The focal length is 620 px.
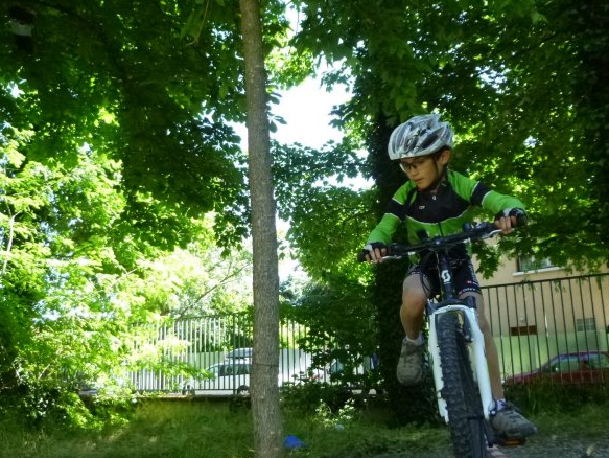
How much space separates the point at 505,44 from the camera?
10.2 m

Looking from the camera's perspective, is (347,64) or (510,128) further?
(510,128)

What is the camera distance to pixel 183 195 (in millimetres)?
8509

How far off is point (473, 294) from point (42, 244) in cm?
949

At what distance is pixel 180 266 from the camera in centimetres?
1754

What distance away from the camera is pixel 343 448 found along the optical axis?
645 centimetres

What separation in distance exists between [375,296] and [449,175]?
6380mm

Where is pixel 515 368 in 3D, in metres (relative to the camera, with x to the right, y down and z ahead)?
(3.56, 2.36, 10.64)

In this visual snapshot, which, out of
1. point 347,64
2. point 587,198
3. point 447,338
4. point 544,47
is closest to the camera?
point 447,338

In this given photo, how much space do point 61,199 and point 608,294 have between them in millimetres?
9918

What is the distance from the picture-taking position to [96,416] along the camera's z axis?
10.9m

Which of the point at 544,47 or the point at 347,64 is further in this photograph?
the point at 544,47

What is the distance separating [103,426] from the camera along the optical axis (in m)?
10.6

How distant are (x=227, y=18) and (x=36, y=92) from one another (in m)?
5.27

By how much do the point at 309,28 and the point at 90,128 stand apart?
5.81 meters

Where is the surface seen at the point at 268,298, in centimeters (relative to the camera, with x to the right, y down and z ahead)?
(-22, 43, 378)

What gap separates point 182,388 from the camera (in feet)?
42.7

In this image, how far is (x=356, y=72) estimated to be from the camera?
612 centimetres

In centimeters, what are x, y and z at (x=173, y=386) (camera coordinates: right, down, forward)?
(-261, 314, 1210)

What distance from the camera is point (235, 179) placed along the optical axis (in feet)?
30.0

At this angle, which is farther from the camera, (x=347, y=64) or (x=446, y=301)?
(x=347, y=64)

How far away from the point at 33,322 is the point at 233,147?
452cm

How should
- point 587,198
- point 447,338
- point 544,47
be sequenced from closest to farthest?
point 447,338 → point 544,47 → point 587,198
